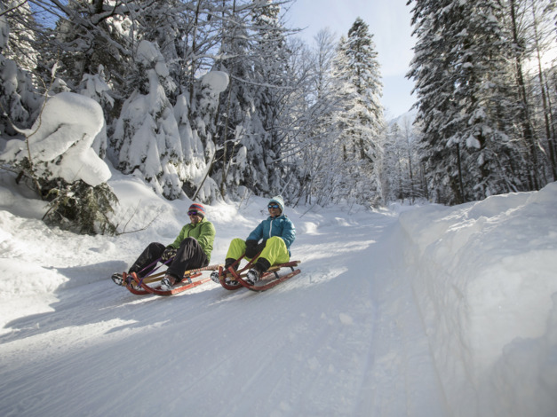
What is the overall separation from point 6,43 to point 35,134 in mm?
3208

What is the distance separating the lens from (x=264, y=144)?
14325 millimetres

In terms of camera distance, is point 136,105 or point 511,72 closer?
point 136,105

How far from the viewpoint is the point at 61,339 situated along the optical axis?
2.52 meters

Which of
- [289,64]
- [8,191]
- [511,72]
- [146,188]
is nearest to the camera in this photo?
[8,191]

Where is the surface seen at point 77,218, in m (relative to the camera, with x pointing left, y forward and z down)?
(4.08, 5.24, 0.21)

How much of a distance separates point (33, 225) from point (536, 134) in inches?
757

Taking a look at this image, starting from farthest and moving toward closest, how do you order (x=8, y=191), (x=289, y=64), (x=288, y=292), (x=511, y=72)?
(x=289, y=64)
(x=511, y=72)
(x=8, y=191)
(x=288, y=292)

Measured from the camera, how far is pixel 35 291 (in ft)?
11.8

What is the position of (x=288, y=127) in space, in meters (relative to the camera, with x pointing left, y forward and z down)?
(-0.52, 15.16, -4.64)

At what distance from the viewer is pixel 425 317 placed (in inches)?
91.4

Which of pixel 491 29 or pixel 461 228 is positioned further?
pixel 491 29

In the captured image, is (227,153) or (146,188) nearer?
(146,188)

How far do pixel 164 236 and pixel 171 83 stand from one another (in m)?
5.27

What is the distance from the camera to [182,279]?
3.61 m

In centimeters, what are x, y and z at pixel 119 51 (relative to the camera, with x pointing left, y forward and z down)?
(556, 907, -550)

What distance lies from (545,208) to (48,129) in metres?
7.35

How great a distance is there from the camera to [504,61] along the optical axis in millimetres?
10770

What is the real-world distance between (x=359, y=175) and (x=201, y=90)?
557 inches

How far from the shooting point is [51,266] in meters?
4.11

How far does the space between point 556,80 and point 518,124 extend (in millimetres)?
2010

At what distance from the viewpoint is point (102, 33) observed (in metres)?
7.92

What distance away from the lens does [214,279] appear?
3500 millimetres
